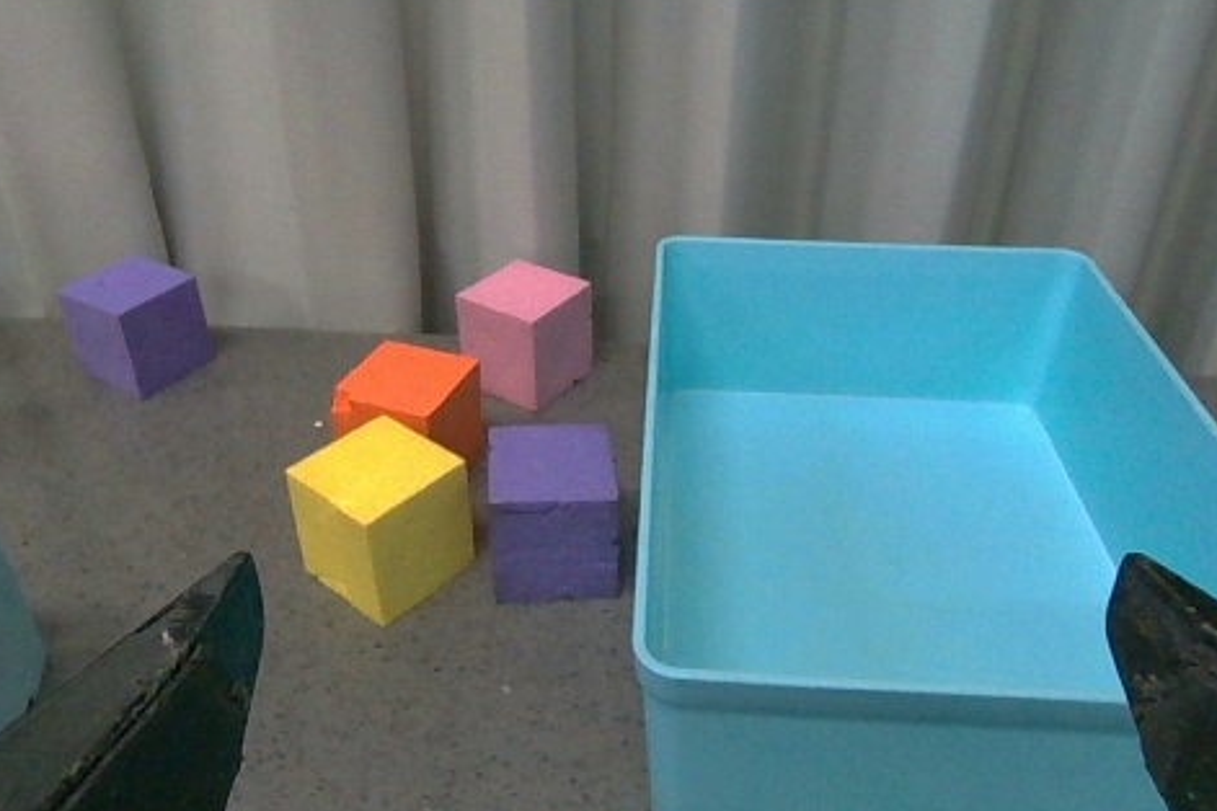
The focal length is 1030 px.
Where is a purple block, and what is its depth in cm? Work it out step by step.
Position in the image: (133, 313)
Opposite edges: (76, 352), (200, 302)
Size in the image = sqrt((200 - 76)^2 + (352 - 302)^2) = 134 px
Actual size ≈ 8.5 cm
Depth = focal length * actual size / size in the image = 1030 * 8.5 / 134 = 65.3 cm
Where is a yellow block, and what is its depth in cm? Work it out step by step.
Position in the image: (381, 499)
Opposite edges: (341, 440), (429, 595)
Size in the image = sqrt((429 - 341)^2 + (595 - 440)^2) = 178 px
Actual size ≈ 8.3 cm
Depth = focal length * actual size / size in the image = 1030 * 8.3 / 178 = 48.0 cm
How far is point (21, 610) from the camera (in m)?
0.434
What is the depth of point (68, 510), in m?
0.549
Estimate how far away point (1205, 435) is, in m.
0.432
